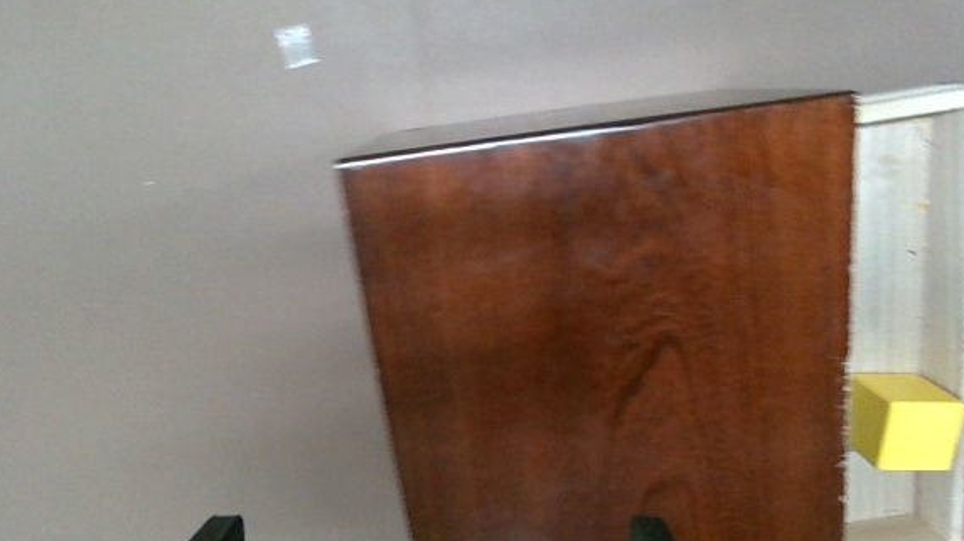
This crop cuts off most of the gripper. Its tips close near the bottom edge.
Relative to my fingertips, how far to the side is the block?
27.9 cm right

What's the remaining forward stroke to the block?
23.9 cm

